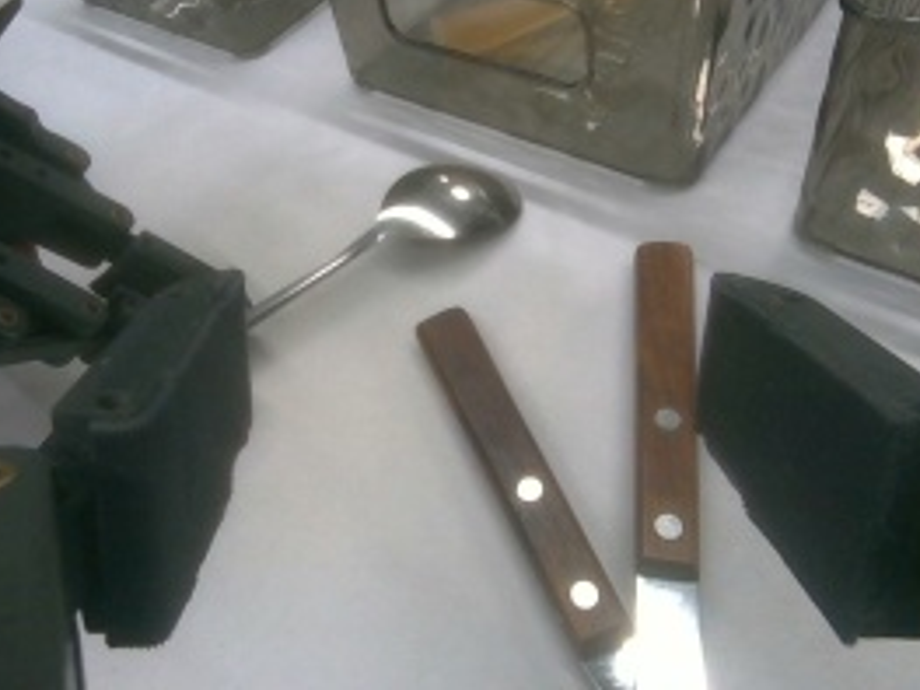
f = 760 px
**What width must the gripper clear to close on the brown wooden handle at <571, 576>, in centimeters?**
1.3 cm

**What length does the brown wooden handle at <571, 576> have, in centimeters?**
9.3 cm

